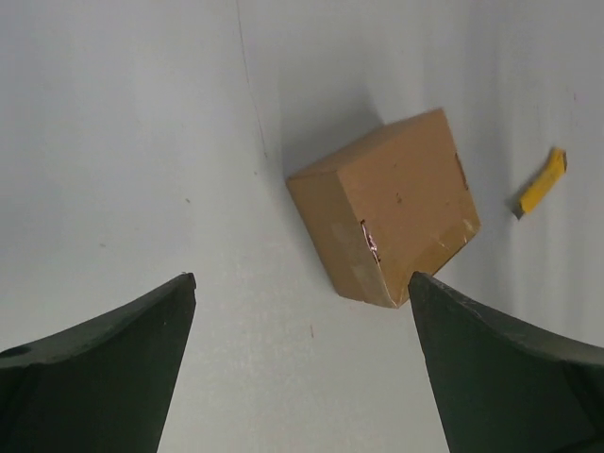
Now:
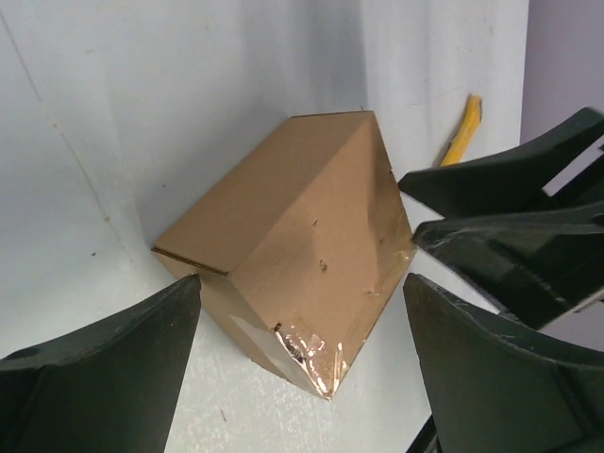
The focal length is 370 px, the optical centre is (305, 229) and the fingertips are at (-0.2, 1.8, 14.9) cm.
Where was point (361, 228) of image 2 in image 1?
[431, 186]
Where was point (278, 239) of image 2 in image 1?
[369, 162]
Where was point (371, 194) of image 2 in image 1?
[437, 164]
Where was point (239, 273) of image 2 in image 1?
[342, 170]
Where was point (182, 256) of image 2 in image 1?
[305, 175]
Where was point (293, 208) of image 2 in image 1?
[380, 147]
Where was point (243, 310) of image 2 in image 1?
[341, 206]
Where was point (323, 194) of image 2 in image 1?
[400, 148]
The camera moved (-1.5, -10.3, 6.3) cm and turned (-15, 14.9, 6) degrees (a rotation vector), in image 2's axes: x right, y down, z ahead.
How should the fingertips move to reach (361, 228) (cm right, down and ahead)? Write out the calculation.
Same point in image 1: (431, 186)
Lens distortion: small
With the camera's turn undone = (431, 186) rotated by (15, -14.9, -6) degrees = (325, 79)
Disparity in y = 79 - 228 = -149 px
Pixels from centre = 79 - 229 = -150 px
Depth = (focal length * move down - pixels from centre * move ahead) / disparity = (370 * (-10.3) - (-150) * 6.3) / (-149) = (-3811 - (-945)) / (-149) = -2866 / (-149) = 19.2 cm
Right of the camera = (x - centre x) * depth / focal length = (361 - 305) * 19.2 / 370 = 2.9 cm
Down from the camera = (y - centre y) * depth / focal length = (228 - 229) * 19.2 / 370 = -0.1 cm
From the fingertips = (right, down, depth) - fingertips = (2.9, -0.1, 19.2) - (-0.2, 1.8, 14.9) = (3.1, -1.9, 4.3) cm
Between the fingers? no
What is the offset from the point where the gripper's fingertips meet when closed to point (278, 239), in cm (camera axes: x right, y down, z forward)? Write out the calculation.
Same point in image 1: (369, 162)
Lens distortion: small
With the camera's turn undone = (369, 162) rotated by (15, -14.9, -6) degrees = (260, 53)
Disparity in y = 53 - 239 = -186 px
Pixels from centre = 53 - 229 = -176 px
Depth = (focal length * move down - pixels from centre * move ahead) / disparity = (370 * (-10.3) - (-176) * 6.3) / (-186) = (-3811 - (-1108.8)) / (-186) = -2702.2 / (-186) = 14.5 cm
Right of the camera = (x - centre x) * depth / focal length = (278 - 305) * 14.5 / 370 = -1.1 cm
Down from the camera = (y - centre y) * depth / focal length = (239 - 229) * 14.5 / 370 = 0.4 cm
From the fingertips = (right, down, depth) - fingertips = (-1.1, 0.4, 14.5) - (-0.2, 1.8, 14.9) = (-0.9, -1.4, -0.4) cm
Between the fingers? maybe
